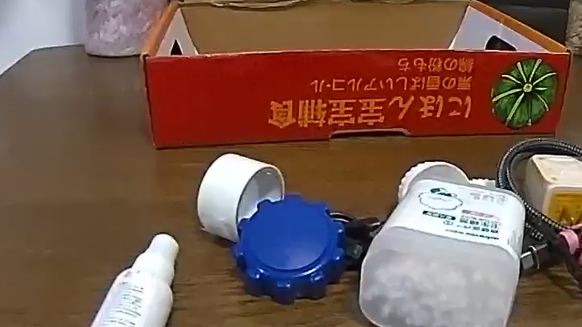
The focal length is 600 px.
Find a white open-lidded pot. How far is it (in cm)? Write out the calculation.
Location: (233, 190)
Endpoints: (200, 224), (265, 162)
Size in pixels = √((265 - 200)² + (224 - 162)²) = 90 px
Physical size ≈ 4.7 cm
Distance from the camera = focal length × physical size / size in pixels = 600 × 4.7 / 90 = 31.3 cm
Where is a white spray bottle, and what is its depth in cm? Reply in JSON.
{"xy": [129, 300], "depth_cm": 23.4}
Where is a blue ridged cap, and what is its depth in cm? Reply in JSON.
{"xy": [290, 247], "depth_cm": 27.7}
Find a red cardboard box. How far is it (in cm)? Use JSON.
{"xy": [352, 94], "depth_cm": 43.5}
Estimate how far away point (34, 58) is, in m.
0.68
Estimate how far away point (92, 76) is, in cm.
59.9
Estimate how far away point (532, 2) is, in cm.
67.9
